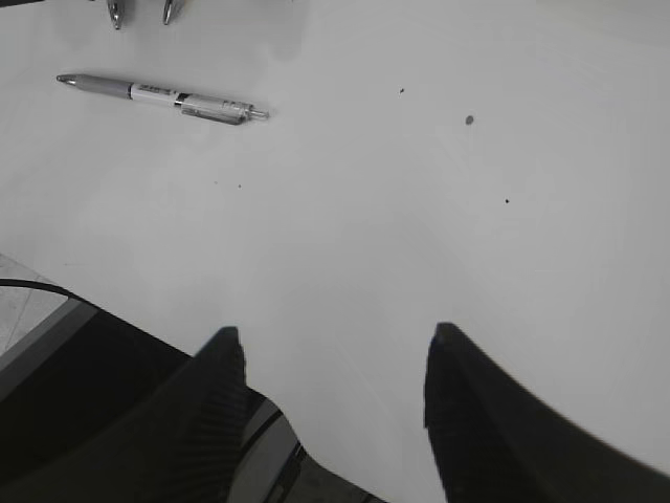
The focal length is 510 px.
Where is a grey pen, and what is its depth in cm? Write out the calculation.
Pixel: (205, 107)
Edges: (56, 79), (267, 119)
Size in pixels = √((267 - 56)² + (119 - 79)²) = 215 px
Real size ≈ 15.1 cm
Distance = focal length · real size / size in pixels = 510 · 15.1 / 215 = 35.8 cm
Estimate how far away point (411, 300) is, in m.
0.354
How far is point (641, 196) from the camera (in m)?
0.345
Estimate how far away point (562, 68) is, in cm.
34.9
